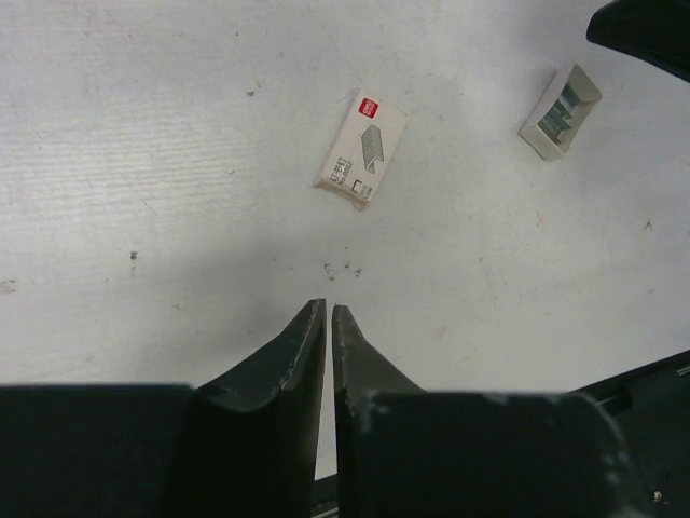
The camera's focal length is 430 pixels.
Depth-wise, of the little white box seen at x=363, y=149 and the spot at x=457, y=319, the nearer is the little white box seen at x=363, y=149.
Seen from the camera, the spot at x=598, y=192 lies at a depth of 29.1 centimetres.
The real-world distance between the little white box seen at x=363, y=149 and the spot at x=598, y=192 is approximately 18.4 centimetres.
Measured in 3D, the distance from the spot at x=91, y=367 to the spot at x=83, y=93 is 12.5 centimetres.
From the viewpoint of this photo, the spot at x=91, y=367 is 19.8 centimetres away.
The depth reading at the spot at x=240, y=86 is 20.9 centimetres.
